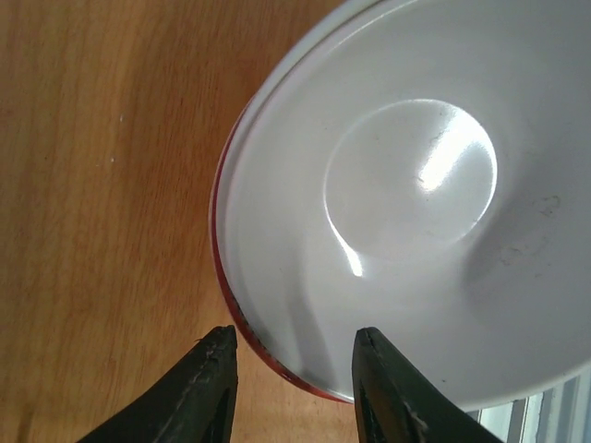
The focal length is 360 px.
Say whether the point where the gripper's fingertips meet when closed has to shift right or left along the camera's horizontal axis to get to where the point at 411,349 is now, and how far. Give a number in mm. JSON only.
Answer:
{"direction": "right", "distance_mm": 41}

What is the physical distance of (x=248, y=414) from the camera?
17.9 cm

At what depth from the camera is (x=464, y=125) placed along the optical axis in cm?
11.4

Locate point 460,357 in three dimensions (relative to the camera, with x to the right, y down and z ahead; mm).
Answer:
(57, 47, 122)

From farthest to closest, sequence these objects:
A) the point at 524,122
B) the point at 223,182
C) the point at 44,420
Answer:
the point at 44,420, the point at 524,122, the point at 223,182

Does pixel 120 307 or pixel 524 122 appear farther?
pixel 120 307

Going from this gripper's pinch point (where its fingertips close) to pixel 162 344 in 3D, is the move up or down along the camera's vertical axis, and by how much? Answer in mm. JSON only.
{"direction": "down", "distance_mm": 26}

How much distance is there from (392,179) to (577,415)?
8.43 inches

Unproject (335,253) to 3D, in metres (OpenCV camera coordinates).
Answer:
(0.015, 0.012, 0.126)

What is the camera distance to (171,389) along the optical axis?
60mm

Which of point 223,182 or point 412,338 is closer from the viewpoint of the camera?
point 223,182

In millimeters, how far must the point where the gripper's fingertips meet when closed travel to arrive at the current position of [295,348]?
10

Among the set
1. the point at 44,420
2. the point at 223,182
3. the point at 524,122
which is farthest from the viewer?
the point at 44,420

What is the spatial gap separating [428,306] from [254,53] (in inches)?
5.57

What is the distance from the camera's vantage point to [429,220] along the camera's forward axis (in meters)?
0.13

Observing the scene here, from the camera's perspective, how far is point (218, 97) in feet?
0.57

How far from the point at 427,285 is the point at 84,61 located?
0.18 m

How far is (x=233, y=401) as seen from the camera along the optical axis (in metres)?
0.09

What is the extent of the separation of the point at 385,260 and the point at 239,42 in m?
0.13

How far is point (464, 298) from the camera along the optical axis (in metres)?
0.13

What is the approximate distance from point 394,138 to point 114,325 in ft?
0.48

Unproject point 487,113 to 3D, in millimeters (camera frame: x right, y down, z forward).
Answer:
(61, -33, 112)

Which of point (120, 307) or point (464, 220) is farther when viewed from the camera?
point (120, 307)

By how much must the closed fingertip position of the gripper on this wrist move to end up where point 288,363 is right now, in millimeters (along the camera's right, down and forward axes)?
(-2, 7, 6)

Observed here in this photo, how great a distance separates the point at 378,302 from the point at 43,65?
0.575 feet

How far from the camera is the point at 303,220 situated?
0.12m

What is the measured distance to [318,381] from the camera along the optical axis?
0.10 metres
